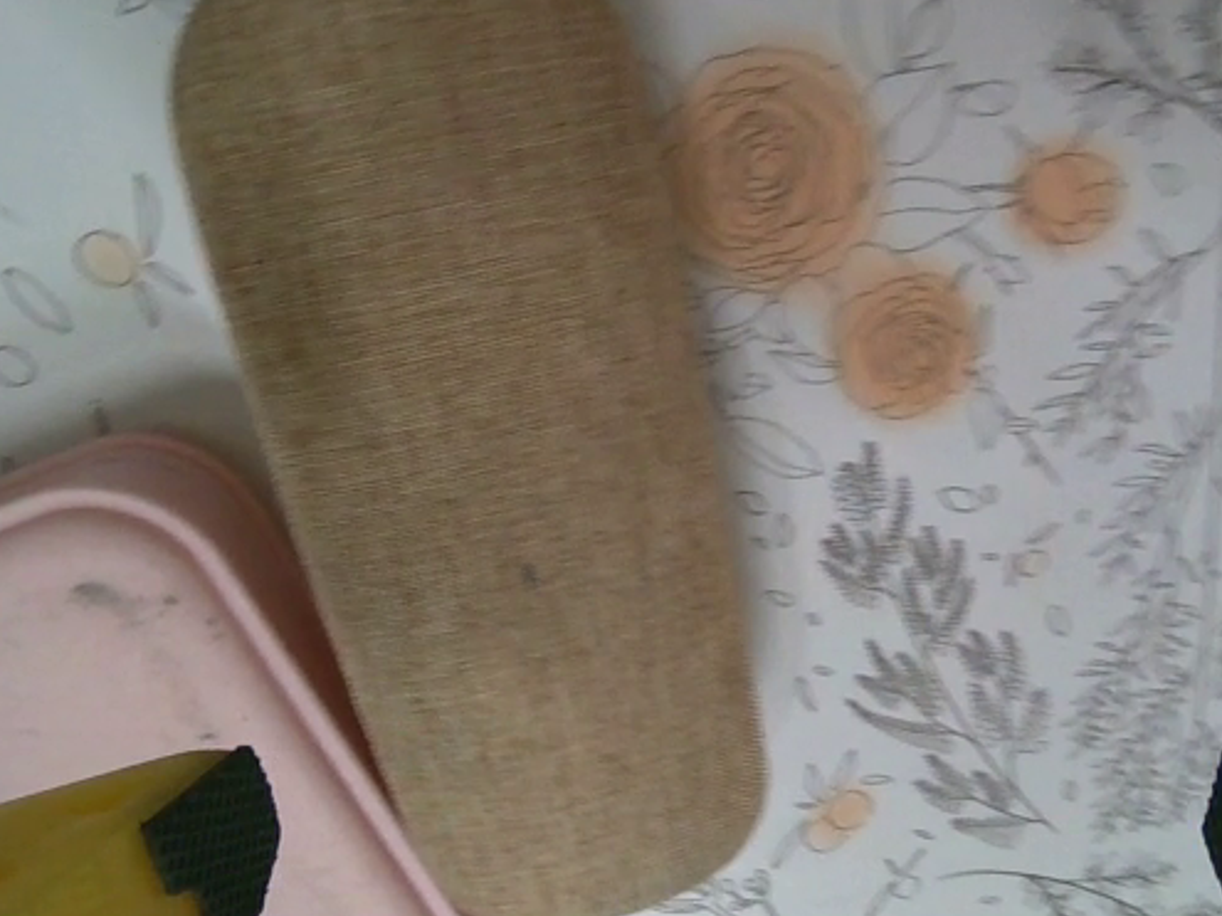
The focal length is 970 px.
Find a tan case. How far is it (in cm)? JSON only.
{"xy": [455, 416], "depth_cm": 12.4}
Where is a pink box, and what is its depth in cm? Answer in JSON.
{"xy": [72, 712], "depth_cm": 13.5}
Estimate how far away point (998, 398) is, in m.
0.184
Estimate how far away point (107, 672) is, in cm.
13.4
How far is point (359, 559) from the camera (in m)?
0.132
